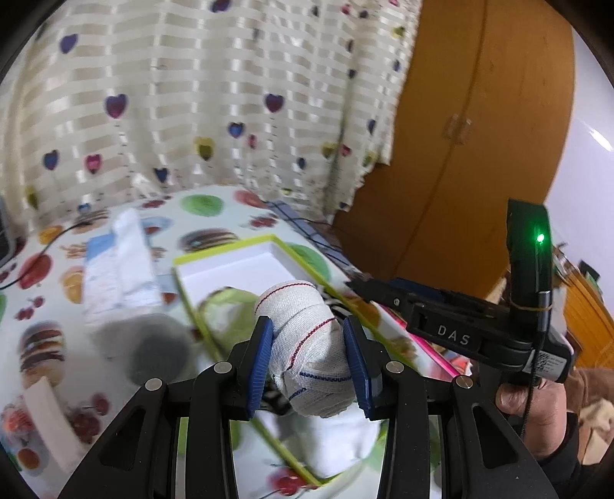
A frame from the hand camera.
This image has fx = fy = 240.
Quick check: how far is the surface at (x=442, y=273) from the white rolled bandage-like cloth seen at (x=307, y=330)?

90.7 cm

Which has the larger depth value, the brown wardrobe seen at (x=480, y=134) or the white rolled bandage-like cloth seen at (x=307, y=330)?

the brown wardrobe

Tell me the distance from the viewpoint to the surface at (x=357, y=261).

114.6 cm

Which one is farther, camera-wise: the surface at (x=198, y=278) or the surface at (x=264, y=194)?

the surface at (x=264, y=194)

